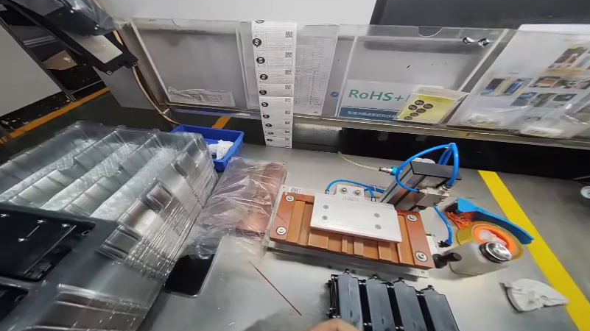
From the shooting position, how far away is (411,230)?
52.8 centimetres

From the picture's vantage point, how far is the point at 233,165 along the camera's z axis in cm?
67.8

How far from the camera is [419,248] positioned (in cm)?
50.1

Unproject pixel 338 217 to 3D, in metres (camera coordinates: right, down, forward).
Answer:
(0.084, 0.134, 0.502)

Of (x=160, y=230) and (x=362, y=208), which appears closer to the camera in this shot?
(x=160, y=230)

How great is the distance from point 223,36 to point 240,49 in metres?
0.050

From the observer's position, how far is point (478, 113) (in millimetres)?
567

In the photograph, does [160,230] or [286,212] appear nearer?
[160,230]

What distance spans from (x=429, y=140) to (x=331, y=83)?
0.752 meters

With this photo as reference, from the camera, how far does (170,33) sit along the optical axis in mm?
471

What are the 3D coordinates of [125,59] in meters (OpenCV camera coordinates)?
(-0.390, -0.324, 0.462)

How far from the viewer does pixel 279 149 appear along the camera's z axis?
852mm

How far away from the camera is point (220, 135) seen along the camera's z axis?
2.410 feet

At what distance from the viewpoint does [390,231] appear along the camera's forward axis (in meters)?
0.491

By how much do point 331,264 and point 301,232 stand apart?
128 millimetres

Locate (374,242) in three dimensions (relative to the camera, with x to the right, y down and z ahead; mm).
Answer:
(151, 193, 504)

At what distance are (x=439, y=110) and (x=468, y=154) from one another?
1274 mm

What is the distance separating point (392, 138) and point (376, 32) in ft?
2.327

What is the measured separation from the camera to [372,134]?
3.594ft

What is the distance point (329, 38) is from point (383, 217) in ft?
1.629
